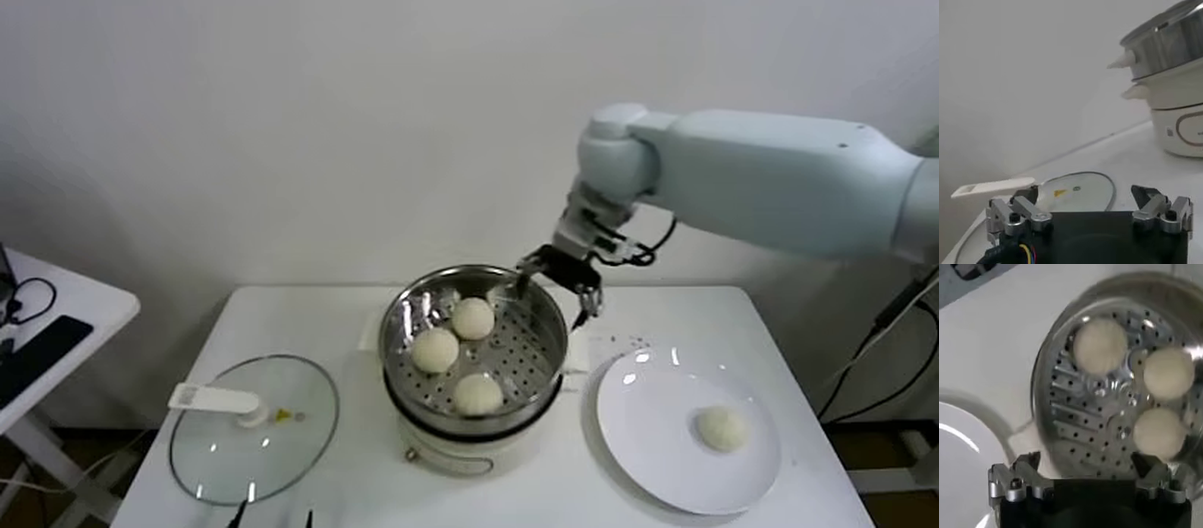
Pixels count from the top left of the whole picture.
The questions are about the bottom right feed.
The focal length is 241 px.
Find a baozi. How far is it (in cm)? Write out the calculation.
Pixel: (1157, 432)
Edge pixels: (1135, 422), (1183, 442)
Size in the image = sqrt((1183 - 1135)**2 + (442 - 422)**2) = 52 px
Actual size ~ 7.4 cm
Distance = focal length * actual size / size in the image = 241 * 7.4 / 52 = 34.3 cm
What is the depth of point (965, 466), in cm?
45.0
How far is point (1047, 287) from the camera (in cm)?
47.6
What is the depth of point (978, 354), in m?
0.453
